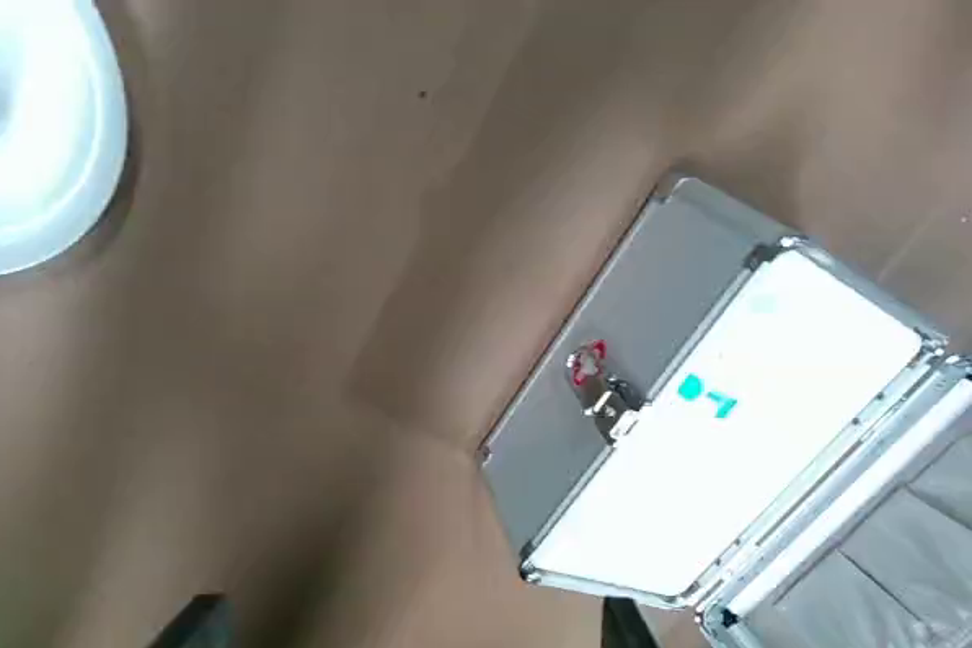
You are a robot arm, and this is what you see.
Looking through the gripper camera, what's the vertical distance between the gripper's aim line and the lid near <811, 351>? (Unit: cm) 5.3 cm up in the wrist view.
The lid near <811, 351> on the left side of the tool? no
side-to-side offset of the case near <734, 441> from fingertips
(Unit: cm) 17.5 cm to the right, approximately.
How far does the hand have to reach forward to get level with the case near <734, 441>? (Unit: cm) That'd be 23.0 cm.
Please tell me the depth of the lid near <811, 351> as seen from the camera. (Unit: cm) It's about 35.5 cm away.
